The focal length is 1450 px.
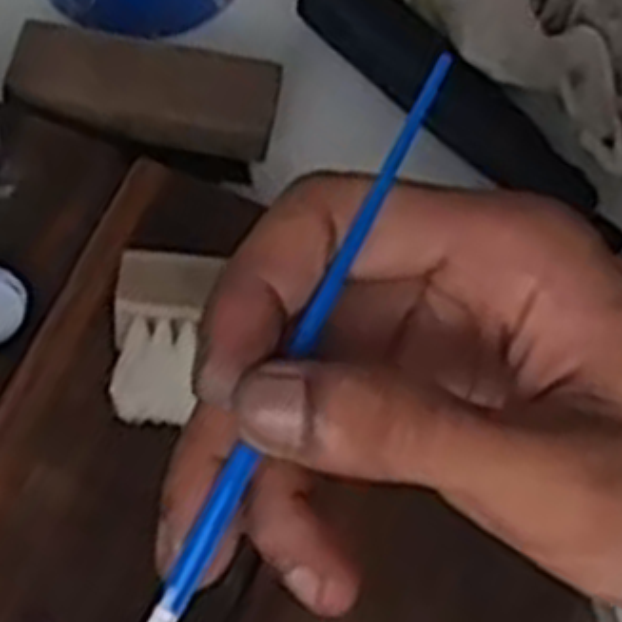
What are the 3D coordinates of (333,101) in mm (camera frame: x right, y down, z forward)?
(9, -81, 561)

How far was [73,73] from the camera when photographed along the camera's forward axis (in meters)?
0.49

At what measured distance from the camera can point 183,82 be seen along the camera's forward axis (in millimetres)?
497

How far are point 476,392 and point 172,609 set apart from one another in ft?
0.27

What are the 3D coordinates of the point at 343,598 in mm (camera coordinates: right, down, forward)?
(6, 58, 308)

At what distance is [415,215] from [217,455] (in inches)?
2.50

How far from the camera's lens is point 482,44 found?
20.99 inches

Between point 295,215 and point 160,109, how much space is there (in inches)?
8.33

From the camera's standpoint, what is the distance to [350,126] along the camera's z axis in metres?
0.56

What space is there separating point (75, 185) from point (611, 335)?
235mm

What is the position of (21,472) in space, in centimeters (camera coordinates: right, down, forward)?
(-8.5, 4.8, 42.7)

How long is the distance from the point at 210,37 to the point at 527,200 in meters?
0.30

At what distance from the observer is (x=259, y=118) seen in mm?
502

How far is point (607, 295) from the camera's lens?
295 millimetres

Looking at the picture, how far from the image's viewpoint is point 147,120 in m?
0.50

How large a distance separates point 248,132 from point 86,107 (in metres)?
0.06

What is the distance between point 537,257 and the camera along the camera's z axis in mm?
296

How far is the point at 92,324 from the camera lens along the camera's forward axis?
453mm
